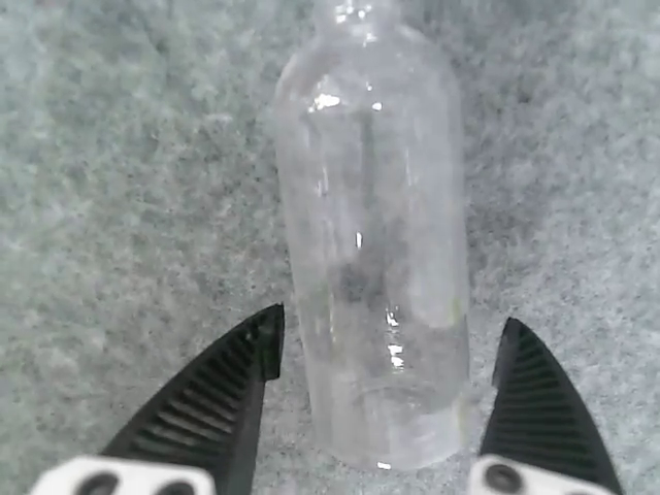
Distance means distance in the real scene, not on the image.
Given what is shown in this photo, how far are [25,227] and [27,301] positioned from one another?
0.021 m

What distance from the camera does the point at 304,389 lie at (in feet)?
0.472

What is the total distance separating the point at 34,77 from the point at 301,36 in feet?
0.217

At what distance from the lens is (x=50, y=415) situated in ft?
0.442

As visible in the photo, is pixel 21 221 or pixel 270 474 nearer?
pixel 21 221

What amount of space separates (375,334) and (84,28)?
10.7 cm

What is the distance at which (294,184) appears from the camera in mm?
127

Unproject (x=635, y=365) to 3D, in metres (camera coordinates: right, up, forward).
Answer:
(0.103, -0.041, 0.162)

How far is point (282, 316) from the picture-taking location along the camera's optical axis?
133 millimetres

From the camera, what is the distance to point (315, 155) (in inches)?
4.65

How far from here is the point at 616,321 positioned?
156 millimetres

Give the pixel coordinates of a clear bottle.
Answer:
(370, 207)

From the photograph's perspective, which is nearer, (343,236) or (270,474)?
(343,236)

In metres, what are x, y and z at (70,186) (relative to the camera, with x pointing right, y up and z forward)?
(-0.069, 0.016, 0.121)

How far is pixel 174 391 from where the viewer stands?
9.4 centimetres

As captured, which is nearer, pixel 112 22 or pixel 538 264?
pixel 112 22

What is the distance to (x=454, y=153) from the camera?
0.436 feet

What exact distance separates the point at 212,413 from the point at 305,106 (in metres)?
0.077
